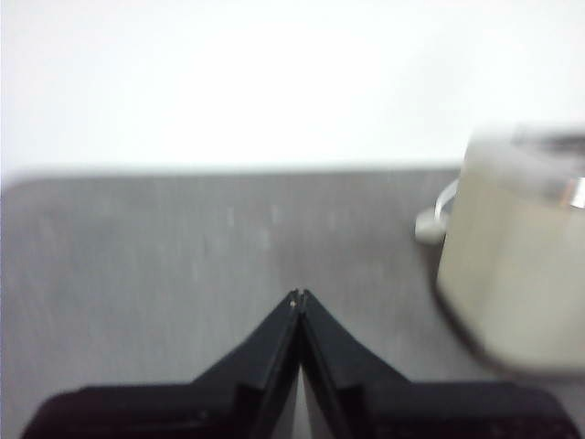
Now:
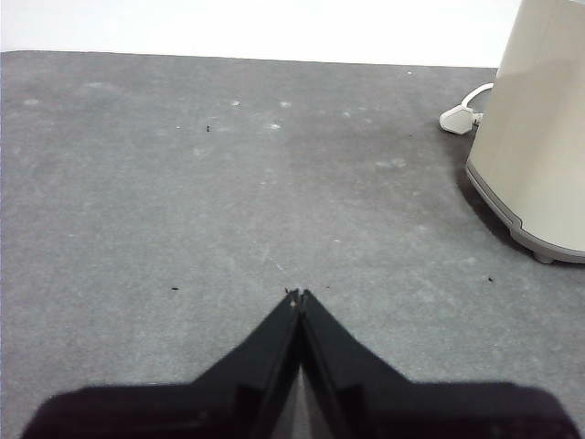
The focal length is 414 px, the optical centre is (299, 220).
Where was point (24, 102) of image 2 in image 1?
[39, 228]
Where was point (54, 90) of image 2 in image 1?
[67, 214]
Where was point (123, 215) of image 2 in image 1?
[127, 341]
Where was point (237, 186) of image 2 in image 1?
[230, 303]
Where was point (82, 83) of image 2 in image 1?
[93, 205]
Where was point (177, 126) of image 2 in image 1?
[177, 244]
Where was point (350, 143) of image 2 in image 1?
[334, 251]
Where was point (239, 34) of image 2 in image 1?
[234, 150]
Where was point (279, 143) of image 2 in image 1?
[269, 255]
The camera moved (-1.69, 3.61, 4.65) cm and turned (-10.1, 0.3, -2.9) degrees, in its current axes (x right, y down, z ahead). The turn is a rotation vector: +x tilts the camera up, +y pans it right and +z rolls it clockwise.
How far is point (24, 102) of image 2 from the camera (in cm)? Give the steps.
In image 1: (39, 228)
Lens distortion: small
With the camera's turn undone = (39, 228) rotated by (10.1, -0.3, 2.9) degrees = (34, 141)
Shift in y = 141 - 102 = 39 px
Pixels from centre = 141 - 220 = -79 px
Depth = (focal length × move down - pixels from centre × move ahead) / shift = (414 × 3.61 - (-79) × 4.65) / 39 = (1494.54 - (-367.35)) / 39 = 1861.89 / 39 = 47.7 cm
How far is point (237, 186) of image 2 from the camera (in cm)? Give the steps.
In image 1: (230, 303)
Lens distortion: small
With the camera's turn undone = (230, 303) rotated by (10.1, -0.3, 2.9) degrees = (227, 225)
Shift in y = 225 - 186 = 39 px
Pixels from centre = 225 - 220 = 5 px
Depth = (focal length × move down - pixels from centre × move ahead) / shift = (414 × 3.61 - 5 × 4.65) / 39 = (1494.54 - 23.25) / 39 = 1471.29 / 39 = 37.7 cm
